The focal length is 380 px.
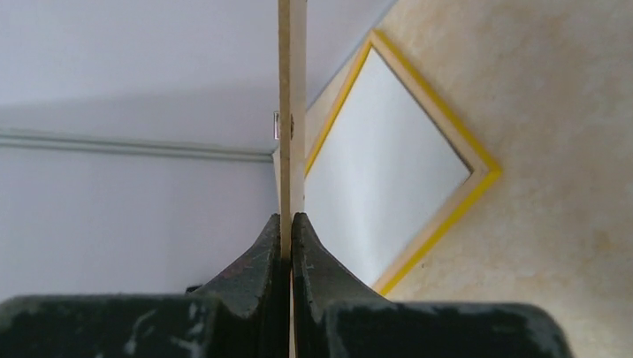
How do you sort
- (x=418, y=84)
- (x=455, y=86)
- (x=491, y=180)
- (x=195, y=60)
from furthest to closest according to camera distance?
(x=195, y=60) → (x=418, y=84) → (x=455, y=86) → (x=491, y=180)

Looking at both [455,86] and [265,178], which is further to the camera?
[265,178]

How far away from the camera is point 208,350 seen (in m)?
0.032

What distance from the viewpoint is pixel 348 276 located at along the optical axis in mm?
88

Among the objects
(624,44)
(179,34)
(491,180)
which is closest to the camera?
(624,44)

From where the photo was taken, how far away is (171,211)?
0.906 meters

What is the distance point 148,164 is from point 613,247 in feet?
2.939

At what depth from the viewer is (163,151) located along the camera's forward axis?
3.083 ft

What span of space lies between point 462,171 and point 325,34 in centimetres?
36.4

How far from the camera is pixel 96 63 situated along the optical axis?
660 mm

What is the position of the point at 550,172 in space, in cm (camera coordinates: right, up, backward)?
(23.1, 0.6, -38.6)

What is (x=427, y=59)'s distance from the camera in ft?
1.773

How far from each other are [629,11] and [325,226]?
0.560m

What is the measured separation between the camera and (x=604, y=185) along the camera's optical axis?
1.127 feet

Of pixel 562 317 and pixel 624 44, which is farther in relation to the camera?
pixel 562 317

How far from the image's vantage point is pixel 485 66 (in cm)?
45.5

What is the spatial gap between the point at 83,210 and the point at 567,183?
2.866 feet

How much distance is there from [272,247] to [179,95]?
752mm

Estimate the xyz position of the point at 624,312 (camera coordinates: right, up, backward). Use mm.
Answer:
(256, -111, -329)

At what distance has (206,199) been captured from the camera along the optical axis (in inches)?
37.74

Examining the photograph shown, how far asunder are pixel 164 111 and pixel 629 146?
2.572 feet

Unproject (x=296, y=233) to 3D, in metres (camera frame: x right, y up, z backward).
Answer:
(-0.006, -0.017, -0.120)
